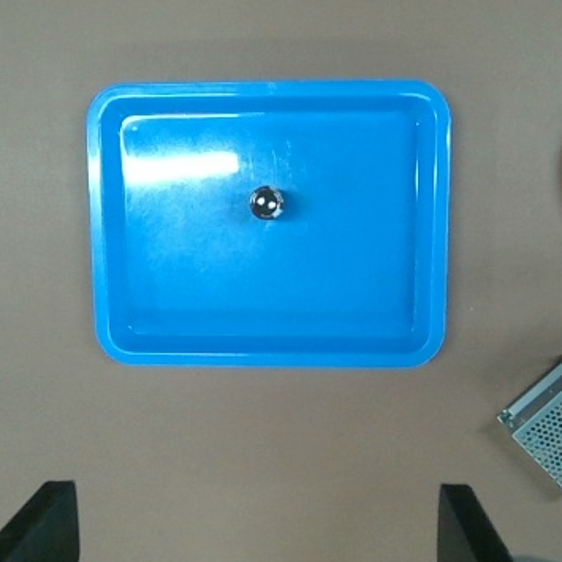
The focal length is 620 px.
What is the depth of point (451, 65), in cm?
57.3
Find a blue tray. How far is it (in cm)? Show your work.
Position in the image: (208, 279)
Edge pixels: (91, 223), (447, 223)
Size in pixels = 447 - 91 = 356 px
True size ≈ 33.6 cm
Distance from the camera = focal length · true size / size in pixels = 620 · 33.6 / 356 = 58.5 cm
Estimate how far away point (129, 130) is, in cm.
59.2
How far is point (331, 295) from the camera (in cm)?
60.6
